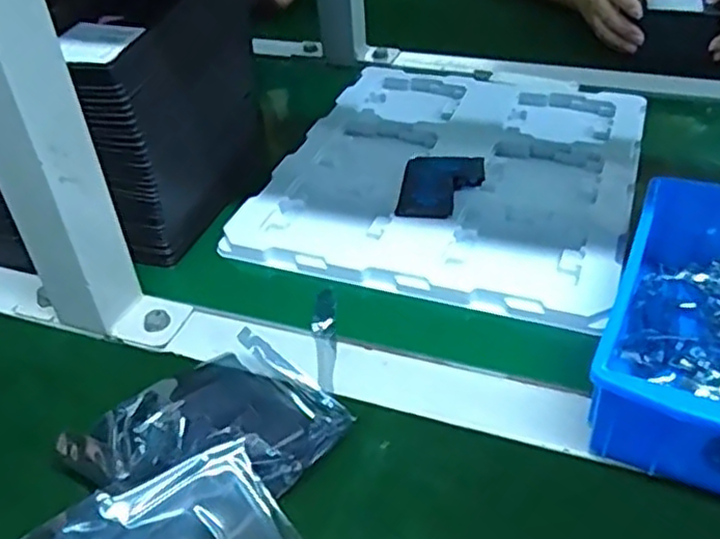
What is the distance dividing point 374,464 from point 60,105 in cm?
25.2

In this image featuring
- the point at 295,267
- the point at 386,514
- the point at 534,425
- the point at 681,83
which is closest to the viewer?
the point at 386,514

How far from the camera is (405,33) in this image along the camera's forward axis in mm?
1124

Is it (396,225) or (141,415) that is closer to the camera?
(141,415)

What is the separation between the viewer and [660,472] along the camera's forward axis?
34.3 cm

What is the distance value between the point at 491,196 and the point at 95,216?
0.294 m

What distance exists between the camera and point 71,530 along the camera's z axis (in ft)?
0.992

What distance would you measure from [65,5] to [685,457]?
48.4cm

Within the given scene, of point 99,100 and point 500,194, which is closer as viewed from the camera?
point 99,100

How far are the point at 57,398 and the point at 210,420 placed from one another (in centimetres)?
10.2

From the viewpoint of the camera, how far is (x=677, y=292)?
1.445ft

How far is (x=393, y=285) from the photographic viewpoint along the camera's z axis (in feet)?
1.560

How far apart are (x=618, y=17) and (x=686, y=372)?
48.7cm

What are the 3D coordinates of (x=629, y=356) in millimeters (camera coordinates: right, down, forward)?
(156, 50, 404)

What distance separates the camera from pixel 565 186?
552 millimetres

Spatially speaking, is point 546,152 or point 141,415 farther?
point 546,152

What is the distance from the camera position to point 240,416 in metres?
0.381

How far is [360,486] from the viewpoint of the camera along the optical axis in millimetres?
353

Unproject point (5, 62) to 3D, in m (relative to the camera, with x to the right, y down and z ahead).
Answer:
(-0.173, -0.101, 0.340)

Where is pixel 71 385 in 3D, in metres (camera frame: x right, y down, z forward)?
(-0.172, 0.069, 0.416)

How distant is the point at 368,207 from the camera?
542mm

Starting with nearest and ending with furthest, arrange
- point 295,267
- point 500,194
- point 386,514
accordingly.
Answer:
point 386,514, point 295,267, point 500,194

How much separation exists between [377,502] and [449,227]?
8.92 inches
